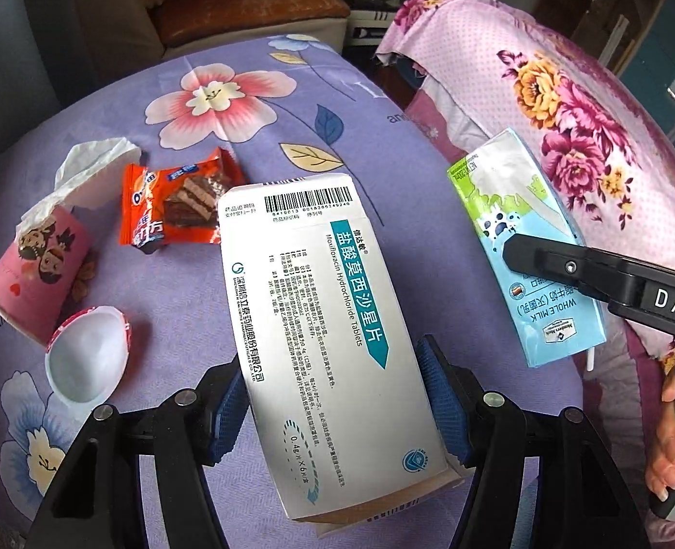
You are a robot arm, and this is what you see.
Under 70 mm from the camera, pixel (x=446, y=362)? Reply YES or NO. NO
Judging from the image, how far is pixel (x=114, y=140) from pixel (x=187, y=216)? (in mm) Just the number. 150
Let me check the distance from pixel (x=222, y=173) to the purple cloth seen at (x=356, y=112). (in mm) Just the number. 161
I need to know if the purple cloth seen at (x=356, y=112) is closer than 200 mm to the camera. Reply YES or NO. NO
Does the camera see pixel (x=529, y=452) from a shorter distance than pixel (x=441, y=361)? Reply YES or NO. YES
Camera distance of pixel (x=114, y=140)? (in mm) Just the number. 198
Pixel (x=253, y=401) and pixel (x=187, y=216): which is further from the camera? pixel (x=187, y=216)
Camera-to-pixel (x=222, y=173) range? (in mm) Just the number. 177
